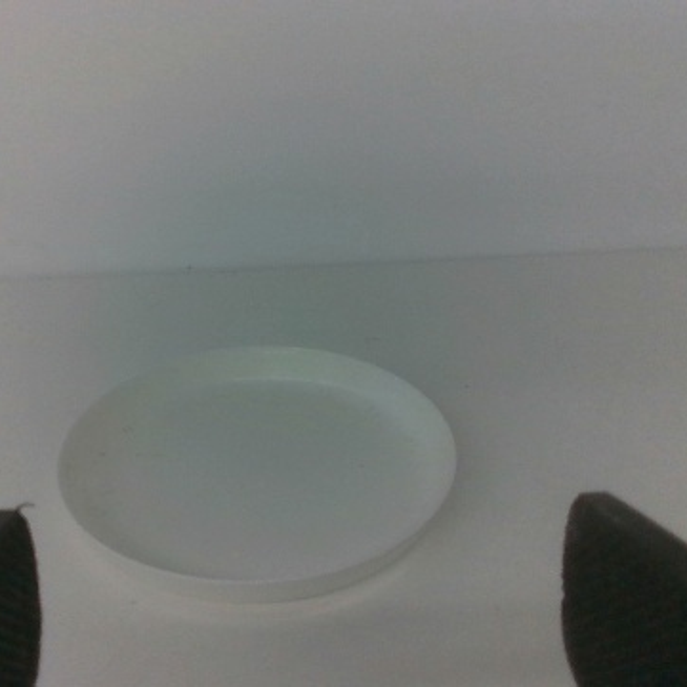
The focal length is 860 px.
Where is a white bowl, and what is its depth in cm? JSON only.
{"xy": [260, 464], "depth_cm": 42.9}
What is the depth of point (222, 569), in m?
0.365
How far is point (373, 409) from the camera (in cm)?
46.9
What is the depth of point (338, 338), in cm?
54.5
